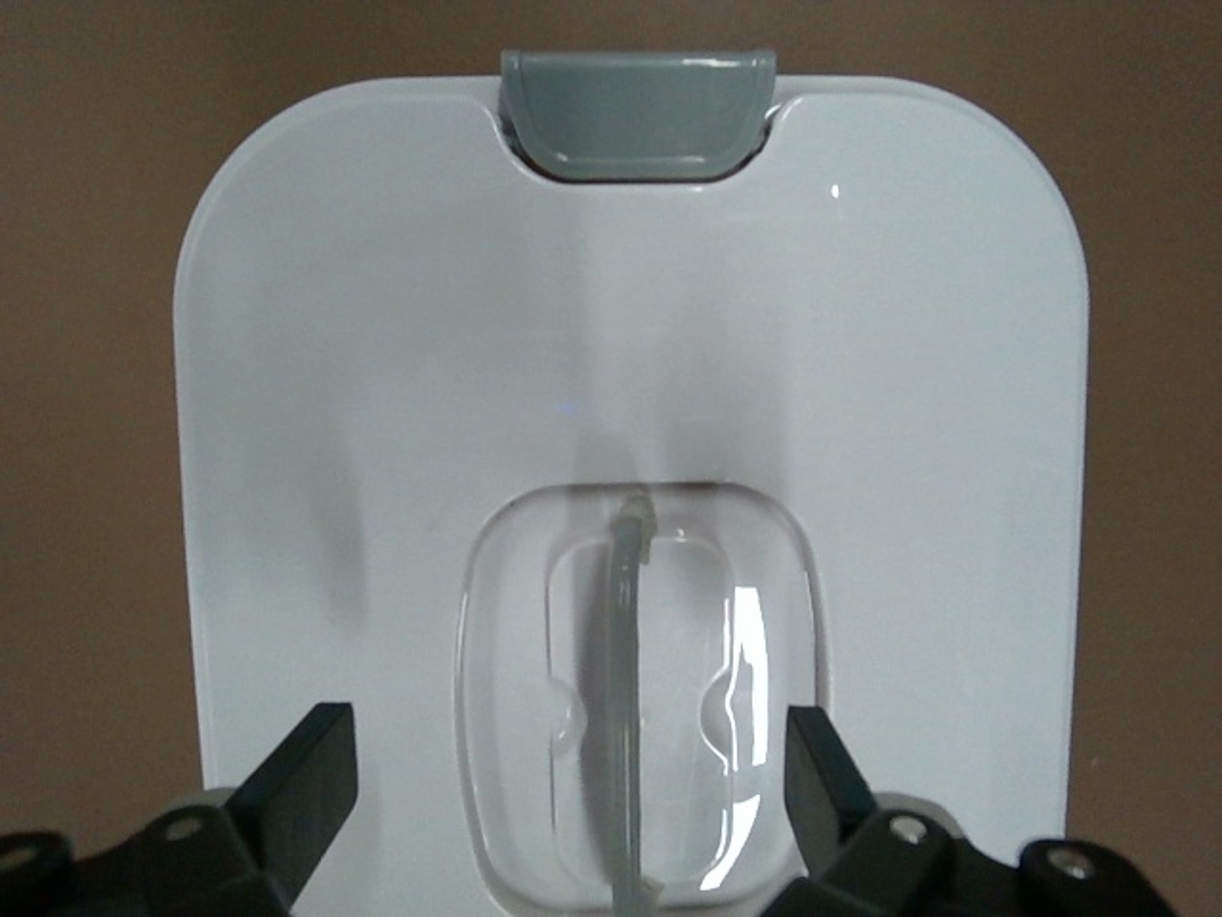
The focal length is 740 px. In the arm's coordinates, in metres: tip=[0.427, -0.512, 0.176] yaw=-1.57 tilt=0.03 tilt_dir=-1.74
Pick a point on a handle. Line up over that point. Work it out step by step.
Handle: at (625, 709)
Where the gripper would land: (574, 690)
Offset right in the picture ≈ 0.014 m
Offset up in the picture ≈ -0.005 m
Picture right, in the arm's axes = (cos(yaw), sin(yaw)) = (cos(-1.57), sin(-1.57)) = (0.001, -1.000)
Picture up, in the arm's axes = (-sin(yaw), cos(yaw)) = (1.000, 0.001)
Move = offset right × picture right + offset up × picture up = 0.014 × (0.001, -1.000) + (-0.005) × (1.000, 0.001) = (-0.005, -0.014) m
Target = tip + move = (0.427, -0.512) + (-0.005, -0.014) = (0.422, -0.526) m
Distance to move = √((-0.005)² + (-0.014)²) = 0.015 m
Lined up before the move (within 0.02 m)? 0.015 < 0.02, so yes
